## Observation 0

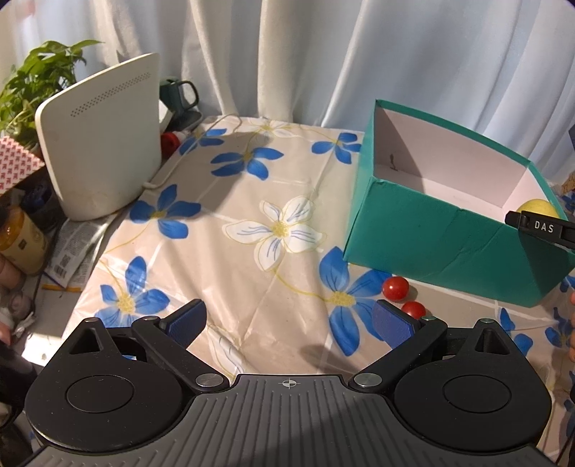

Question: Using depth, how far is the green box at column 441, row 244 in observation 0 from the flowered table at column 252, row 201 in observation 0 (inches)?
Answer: 8.7 inches

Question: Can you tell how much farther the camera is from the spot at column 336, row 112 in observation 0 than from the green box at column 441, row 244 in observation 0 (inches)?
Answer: 9.0 inches

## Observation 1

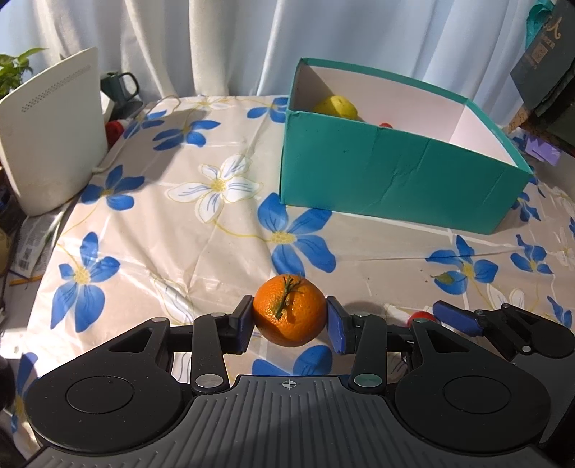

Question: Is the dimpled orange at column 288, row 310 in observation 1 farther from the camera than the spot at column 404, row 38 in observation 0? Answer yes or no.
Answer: no

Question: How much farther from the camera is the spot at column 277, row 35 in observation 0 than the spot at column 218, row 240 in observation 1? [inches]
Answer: 3.3 inches

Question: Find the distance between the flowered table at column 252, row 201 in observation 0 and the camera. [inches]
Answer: 12.8 inches

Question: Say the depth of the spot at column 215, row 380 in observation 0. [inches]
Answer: 2.4 inches

